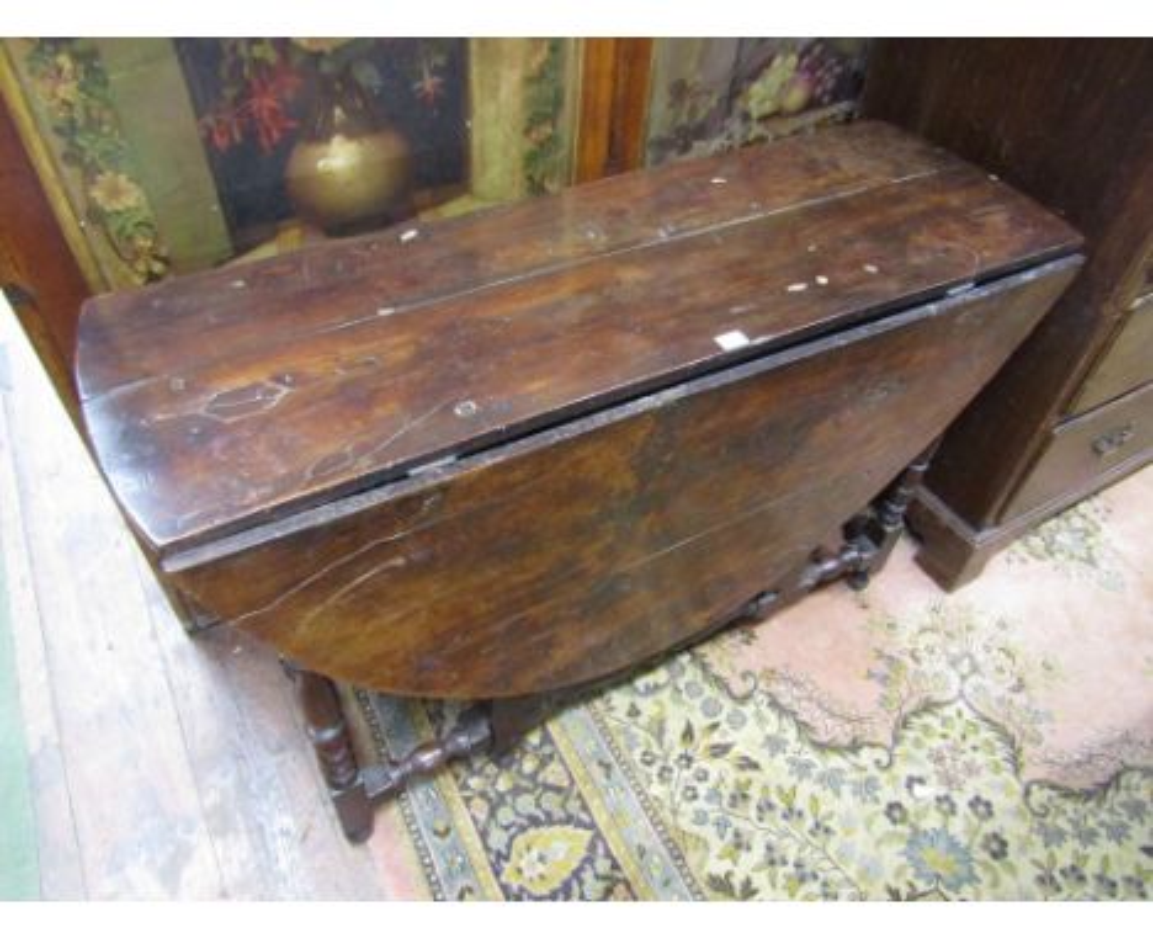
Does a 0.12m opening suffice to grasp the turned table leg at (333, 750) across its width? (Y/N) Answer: Y
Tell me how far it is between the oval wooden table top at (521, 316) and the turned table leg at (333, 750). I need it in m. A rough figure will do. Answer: 0.7
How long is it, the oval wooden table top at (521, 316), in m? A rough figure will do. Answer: 1.3
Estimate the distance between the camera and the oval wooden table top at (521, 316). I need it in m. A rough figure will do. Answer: 1.5
